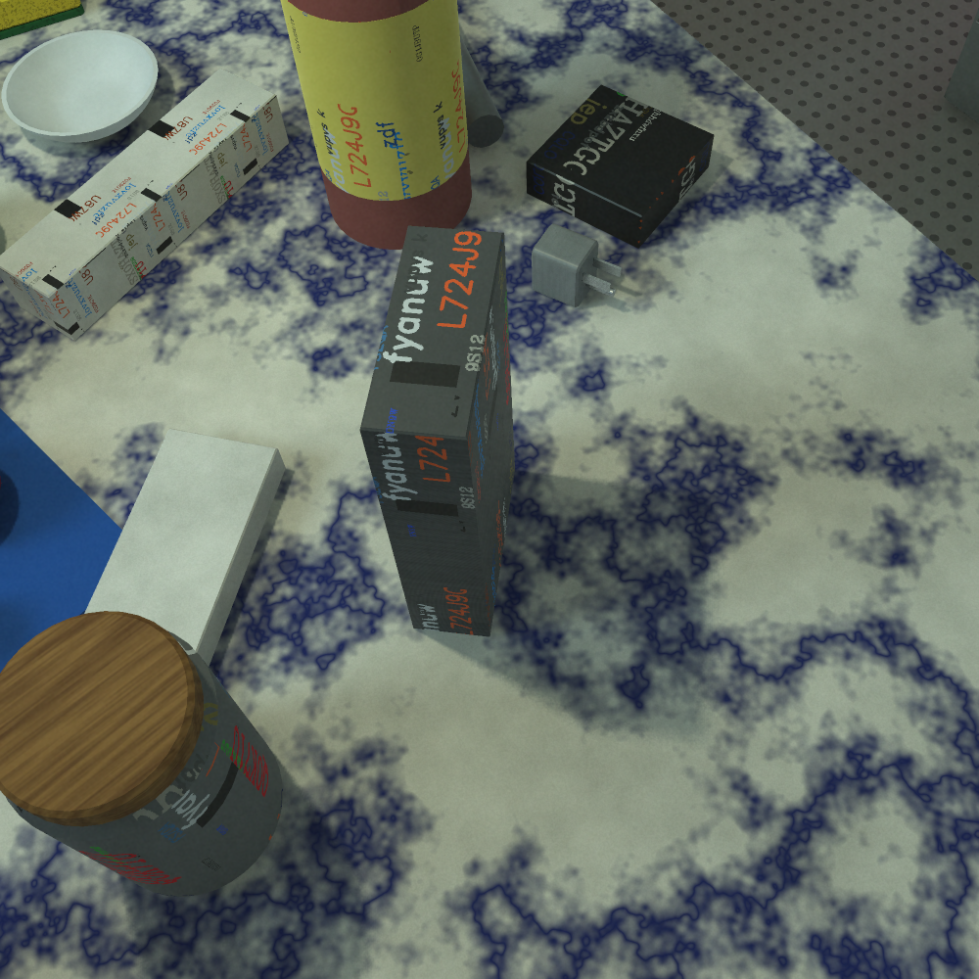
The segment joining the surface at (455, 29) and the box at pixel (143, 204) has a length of 8.1 in.
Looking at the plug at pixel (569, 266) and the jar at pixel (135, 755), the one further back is the plug.
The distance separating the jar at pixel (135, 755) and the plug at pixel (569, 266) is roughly 13.8 in.
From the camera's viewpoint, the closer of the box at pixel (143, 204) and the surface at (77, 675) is the surface at (77, 675).
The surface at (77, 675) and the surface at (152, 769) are 1.8 in apart.
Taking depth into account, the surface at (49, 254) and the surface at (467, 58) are 11.3 in apart.
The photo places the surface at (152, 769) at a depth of 13.9 in.
